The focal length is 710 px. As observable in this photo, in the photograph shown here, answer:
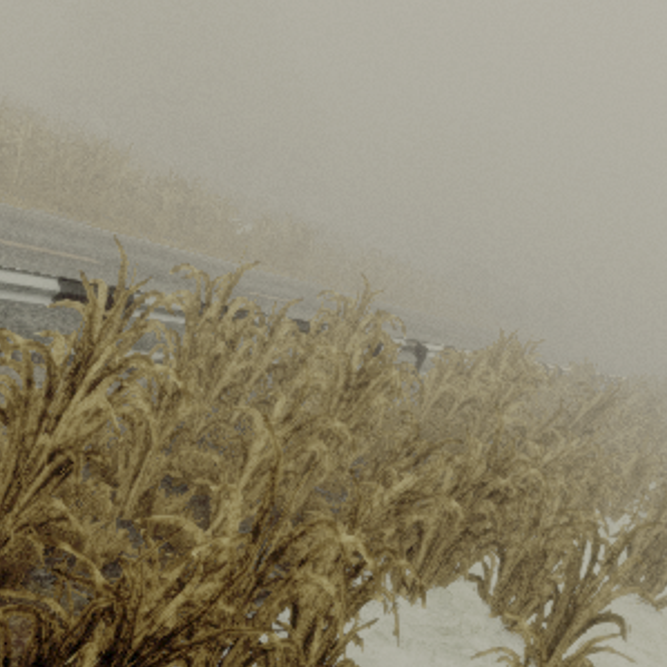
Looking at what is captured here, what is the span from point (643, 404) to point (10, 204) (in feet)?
55.5

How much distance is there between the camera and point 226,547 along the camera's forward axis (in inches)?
126

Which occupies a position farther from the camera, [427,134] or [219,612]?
[427,134]

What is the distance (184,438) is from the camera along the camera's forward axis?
6.89 meters

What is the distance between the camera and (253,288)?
1679 cm

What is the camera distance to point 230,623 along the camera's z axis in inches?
140

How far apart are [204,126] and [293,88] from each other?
1349cm

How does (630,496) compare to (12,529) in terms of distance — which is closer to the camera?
(12,529)

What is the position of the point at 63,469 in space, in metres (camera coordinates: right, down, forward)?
(-1.45, 0.75, 3.98)

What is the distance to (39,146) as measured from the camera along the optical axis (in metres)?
19.2

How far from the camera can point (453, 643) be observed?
6.48m

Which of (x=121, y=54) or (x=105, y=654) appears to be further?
(x=121, y=54)

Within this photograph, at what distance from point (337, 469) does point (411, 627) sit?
161 centimetres

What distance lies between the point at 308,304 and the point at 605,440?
7945mm

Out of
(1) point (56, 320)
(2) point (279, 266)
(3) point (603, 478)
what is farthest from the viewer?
(2) point (279, 266)

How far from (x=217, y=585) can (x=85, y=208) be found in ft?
54.8

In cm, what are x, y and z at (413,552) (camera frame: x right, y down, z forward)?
(78, 209, 663)

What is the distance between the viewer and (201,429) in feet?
22.5

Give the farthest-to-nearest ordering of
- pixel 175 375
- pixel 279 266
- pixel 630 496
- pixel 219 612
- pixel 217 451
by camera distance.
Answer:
pixel 279 266, pixel 630 496, pixel 217 451, pixel 175 375, pixel 219 612

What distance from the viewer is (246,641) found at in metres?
3.51
